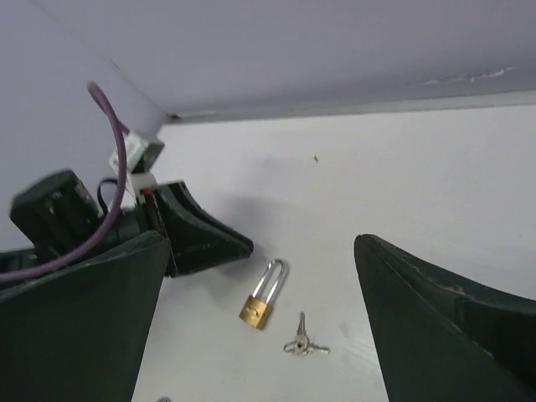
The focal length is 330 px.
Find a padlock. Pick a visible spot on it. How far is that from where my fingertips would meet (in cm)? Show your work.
Where the fingertips would meet: pixel (260, 239), depth ≈ 14.9 cm
Padlock: pixel (255, 311), depth ≈ 33.1 cm
Ahead = object depth - fingertip depth = 33.1 - 14.9 = 18.2 cm
Right of the fingertips ≈ -0.8 cm
Down from the fingertips ≈ 9.6 cm
Straight-line distance = √(ahead² + right² + down²) = √(18.2² + (-0.8)² + 9.6²) = 20.6 cm
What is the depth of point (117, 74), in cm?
75.6
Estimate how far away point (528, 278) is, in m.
0.226
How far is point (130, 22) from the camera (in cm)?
55.1
